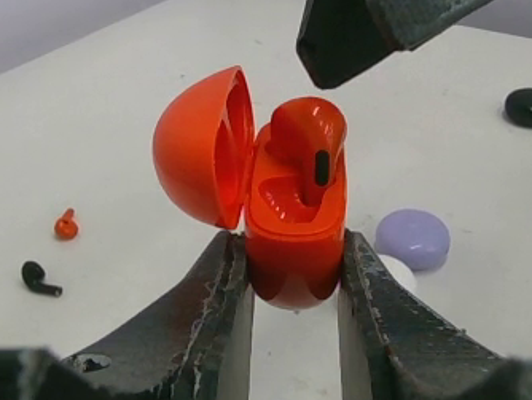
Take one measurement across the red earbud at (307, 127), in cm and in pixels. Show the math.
Physical size ≈ 1.9 cm
Opposite edges: (301, 184), (311, 97)
Size in the image = √((311 - 301)² + (184 - 97)²) = 88 px
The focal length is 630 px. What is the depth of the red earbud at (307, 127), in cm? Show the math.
Depth = focal length · physical size / size in the image = 630 · 1.9 / 88 = 13.6 cm
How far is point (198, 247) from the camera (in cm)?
43.8
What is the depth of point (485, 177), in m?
0.498
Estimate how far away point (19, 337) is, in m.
0.374
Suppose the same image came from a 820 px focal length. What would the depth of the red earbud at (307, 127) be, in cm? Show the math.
Depth = focal length · physical size / size in the image = 820 · 1.9 / 88 = 17.7 cm
